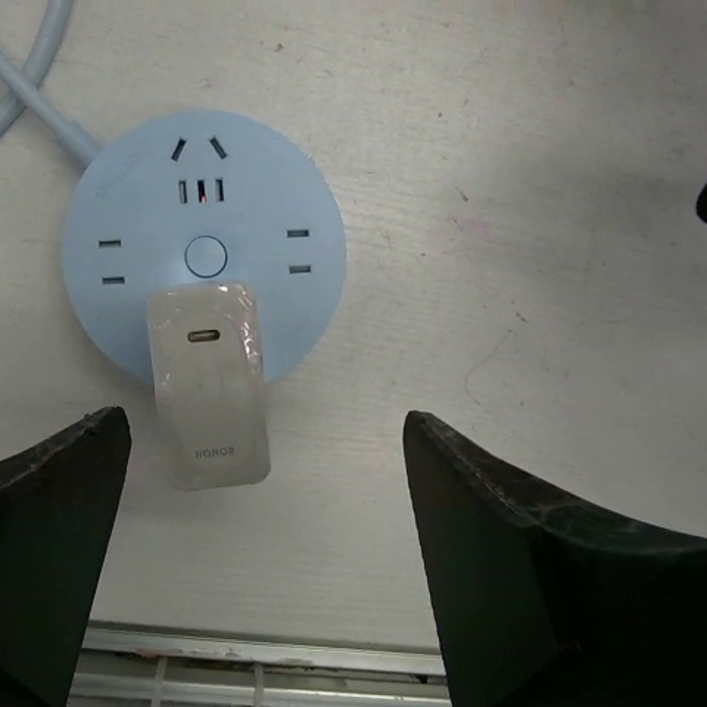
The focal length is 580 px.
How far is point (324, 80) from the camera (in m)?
0.228
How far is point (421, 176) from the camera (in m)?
0.236
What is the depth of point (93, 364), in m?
0.235
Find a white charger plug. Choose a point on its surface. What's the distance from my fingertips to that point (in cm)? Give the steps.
Where the fingertips would meet: pixel (264, 424), depth: about 14.9 cm
White charger plug: pixel (208, 380), depth: about 15.3 cm
Forward = object depth - fingertip depth = 15.3 - 14.9 = 0.4 cm
Right of the fingertips: about -1.5 cm
Down from the fingertips: about -1.1 cm
Straight-line distance = sqrt(forward^2 + right^2 + down^2) = sqrt(0.4^2 + (-1.5)^2 + (-1.1)^2) = 1.9 cm
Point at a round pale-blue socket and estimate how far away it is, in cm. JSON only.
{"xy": [267, 236], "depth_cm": 20.5}
